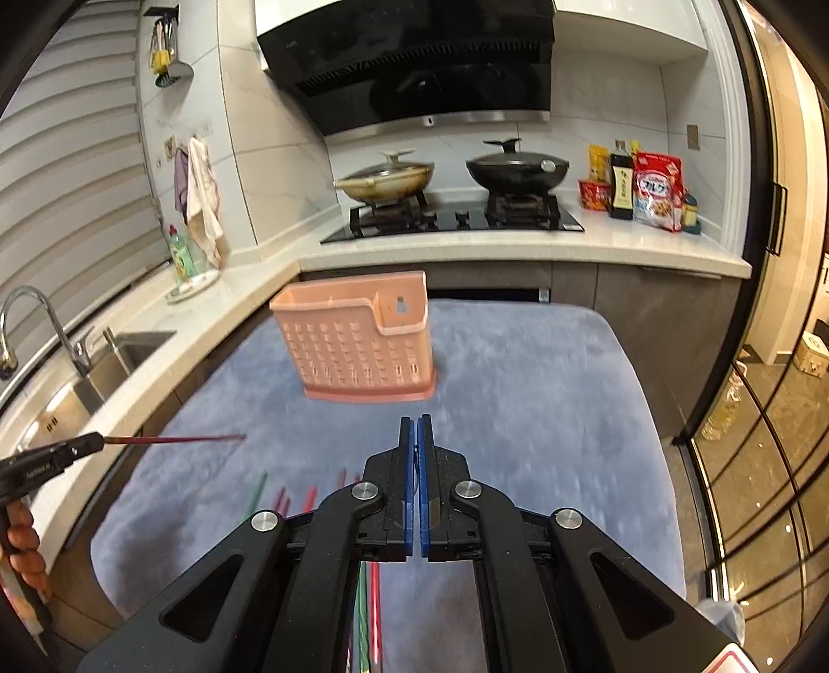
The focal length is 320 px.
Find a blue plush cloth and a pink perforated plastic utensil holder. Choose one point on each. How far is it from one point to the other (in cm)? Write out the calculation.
Blue plush cloth: at (539, 398), depth ≈ 37.6 cm
Pink perforated plastic utensil holder: at (358, 342), depth ≈ 36.1 cm
Offset across the image ≈ 22.9 cm
Depth offset = 37.6 − 36.1 = 1.5 cm
Total distance = √(offset across the image² + depth offset²) = √(22.9² + 1.5²) = 22.9 cm
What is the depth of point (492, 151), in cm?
105.0
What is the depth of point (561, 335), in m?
0.48
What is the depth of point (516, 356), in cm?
45.0
